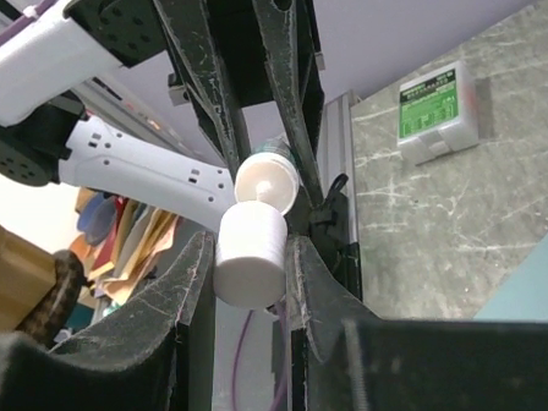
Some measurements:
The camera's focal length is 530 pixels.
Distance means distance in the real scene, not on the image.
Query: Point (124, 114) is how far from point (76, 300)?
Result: Best guess: 36.7 in.
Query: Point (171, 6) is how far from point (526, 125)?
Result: Best guess: 18.7 in.
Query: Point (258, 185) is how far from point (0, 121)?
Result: Best guess: 15.9 in.
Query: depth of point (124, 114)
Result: I'd say 32.2 in.
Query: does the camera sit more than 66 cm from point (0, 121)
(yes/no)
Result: No.
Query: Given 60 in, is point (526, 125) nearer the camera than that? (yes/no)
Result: Yes.
